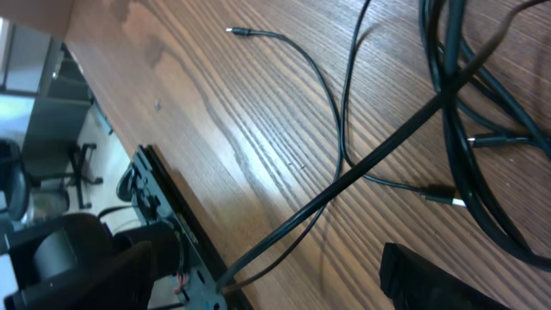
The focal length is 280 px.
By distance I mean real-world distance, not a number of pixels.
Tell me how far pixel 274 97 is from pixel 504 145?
182mm

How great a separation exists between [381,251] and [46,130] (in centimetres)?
282.9

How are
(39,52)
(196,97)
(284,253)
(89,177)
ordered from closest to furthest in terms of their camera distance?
1. (284,253)
2. (196,97)
3. (39,52)
4. (89,177)

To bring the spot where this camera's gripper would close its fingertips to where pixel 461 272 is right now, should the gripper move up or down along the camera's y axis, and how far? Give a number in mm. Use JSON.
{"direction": "down", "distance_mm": 45}

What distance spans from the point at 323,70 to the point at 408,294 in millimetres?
198

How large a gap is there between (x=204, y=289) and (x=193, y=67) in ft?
0.844

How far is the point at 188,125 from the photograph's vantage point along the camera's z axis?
0.352m

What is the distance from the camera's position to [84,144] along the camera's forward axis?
2325mm

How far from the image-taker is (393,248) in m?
0.091

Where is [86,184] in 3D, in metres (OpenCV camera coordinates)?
(-1.594, 0.262, 2.372)

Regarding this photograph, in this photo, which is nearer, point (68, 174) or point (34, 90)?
point (34, 90)

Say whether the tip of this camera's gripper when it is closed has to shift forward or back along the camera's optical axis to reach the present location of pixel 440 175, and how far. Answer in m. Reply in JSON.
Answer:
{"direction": "forward", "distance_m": 0.098}

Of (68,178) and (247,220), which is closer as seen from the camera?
(247,220)

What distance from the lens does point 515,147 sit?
0.555 ft

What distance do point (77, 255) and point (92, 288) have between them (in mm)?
204

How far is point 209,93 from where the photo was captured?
1.076 feet

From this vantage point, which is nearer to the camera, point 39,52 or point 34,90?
point 39,52

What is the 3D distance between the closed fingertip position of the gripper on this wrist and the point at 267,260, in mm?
202

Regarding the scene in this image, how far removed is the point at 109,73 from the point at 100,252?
0.351 meters

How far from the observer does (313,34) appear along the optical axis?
24.7cm

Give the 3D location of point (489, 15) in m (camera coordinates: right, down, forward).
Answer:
(0.137, -0.088, 0.175)

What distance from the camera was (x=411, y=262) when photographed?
79mm

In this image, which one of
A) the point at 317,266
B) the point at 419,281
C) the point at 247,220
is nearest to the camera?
the point at 419,281

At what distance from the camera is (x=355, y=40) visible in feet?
0.730

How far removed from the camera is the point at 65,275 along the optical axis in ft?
0.681

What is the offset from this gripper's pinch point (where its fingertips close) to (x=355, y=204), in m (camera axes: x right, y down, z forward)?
(0.068, 0.006, 0.134)

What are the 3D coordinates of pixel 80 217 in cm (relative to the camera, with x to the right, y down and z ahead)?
(-17.4, 5.7, 25.0)
